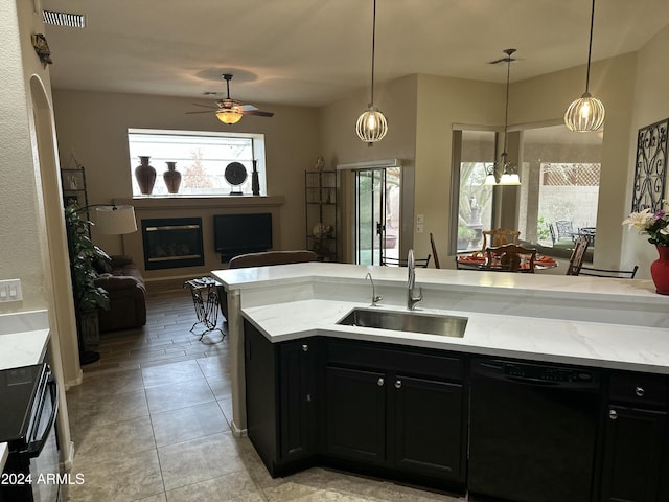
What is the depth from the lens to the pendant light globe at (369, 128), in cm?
370.5
